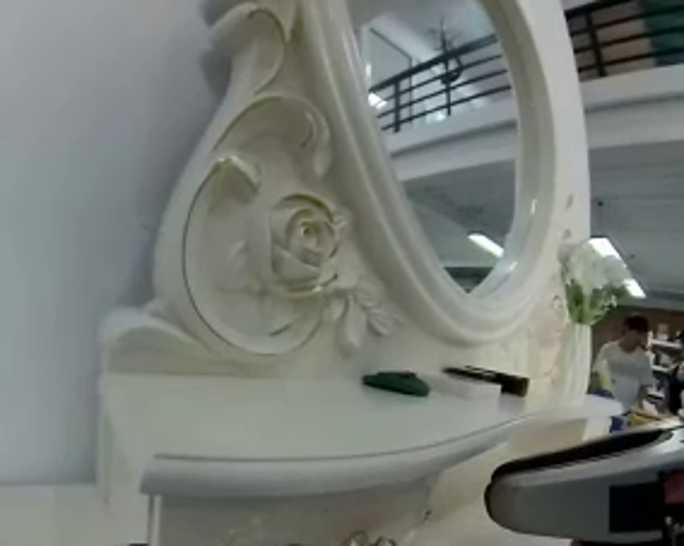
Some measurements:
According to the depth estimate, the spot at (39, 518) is 12.7 centimetres from the camera.
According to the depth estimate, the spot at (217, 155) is 22.2 centimetres from the camera.
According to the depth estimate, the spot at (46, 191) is 18.8 centimetres from the camera.
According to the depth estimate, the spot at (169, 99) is 25.0 centimetres from the camera.
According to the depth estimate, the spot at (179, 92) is 25.5 centimetres from the camera.
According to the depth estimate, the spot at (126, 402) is 13.3 centimetres from the camera.
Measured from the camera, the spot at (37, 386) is 16.9 centimetres away.
